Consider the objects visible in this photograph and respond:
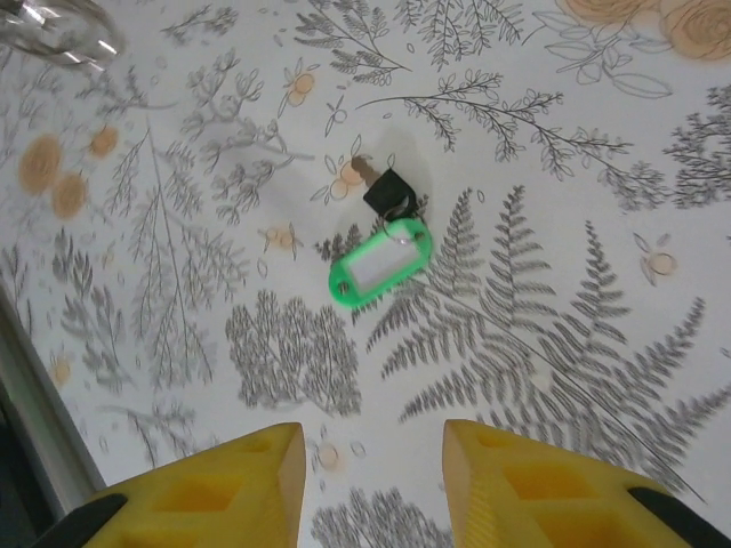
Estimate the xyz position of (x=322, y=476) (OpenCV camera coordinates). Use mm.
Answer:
(-19, 82, 180)

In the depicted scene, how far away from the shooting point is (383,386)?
0.179m

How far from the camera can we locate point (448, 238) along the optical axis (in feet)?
0.591

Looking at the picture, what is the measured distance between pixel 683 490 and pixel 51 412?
29.0 centimetres

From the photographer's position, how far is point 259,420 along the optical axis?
0.195m

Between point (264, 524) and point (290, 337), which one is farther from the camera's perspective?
point (290, 337)

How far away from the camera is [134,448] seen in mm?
216

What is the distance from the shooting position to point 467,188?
0.594ft

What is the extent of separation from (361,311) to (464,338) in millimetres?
44

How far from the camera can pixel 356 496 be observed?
17.4 cm

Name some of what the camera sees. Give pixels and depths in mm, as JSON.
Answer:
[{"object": "bright green tag", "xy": [380, 265], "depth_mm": 182}, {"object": "keys", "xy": [386, 188], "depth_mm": 189}]

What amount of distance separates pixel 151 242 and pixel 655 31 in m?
0.247

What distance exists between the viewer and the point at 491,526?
0.200 feet

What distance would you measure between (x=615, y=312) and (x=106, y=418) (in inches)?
9.40

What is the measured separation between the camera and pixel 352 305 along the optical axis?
188 millimetres

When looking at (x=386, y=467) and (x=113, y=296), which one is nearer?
(x=386, y=467)

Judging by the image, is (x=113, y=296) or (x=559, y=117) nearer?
(x=559, y=117)

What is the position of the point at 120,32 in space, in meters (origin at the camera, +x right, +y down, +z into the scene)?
(-0.157, -0.153, 0.279)
